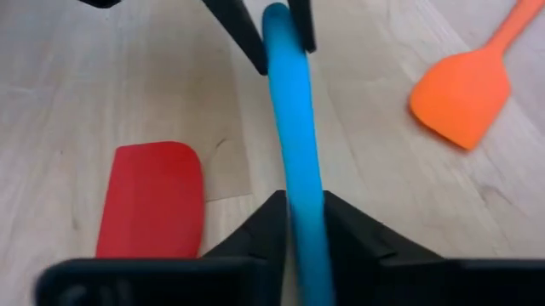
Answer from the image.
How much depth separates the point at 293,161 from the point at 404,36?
approximately 6.6 cm
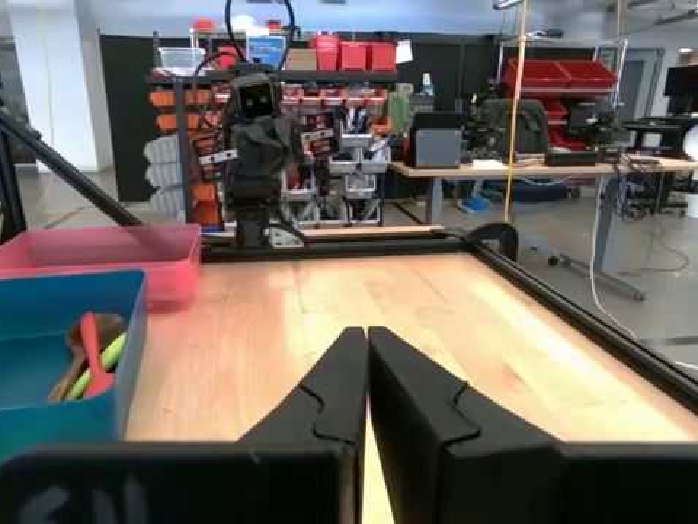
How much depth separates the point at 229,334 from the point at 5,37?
approximately 379.9 cm
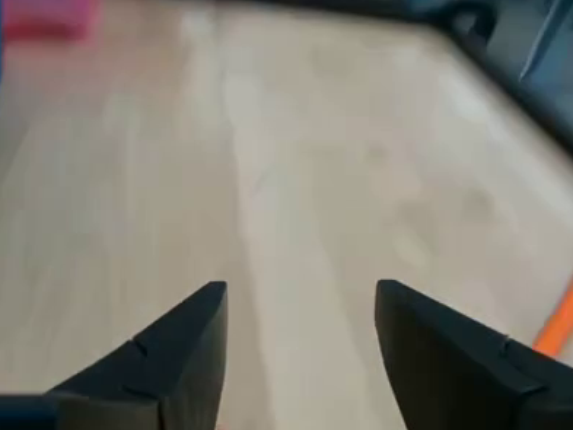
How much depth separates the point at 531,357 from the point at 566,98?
approximately 296.7 cm
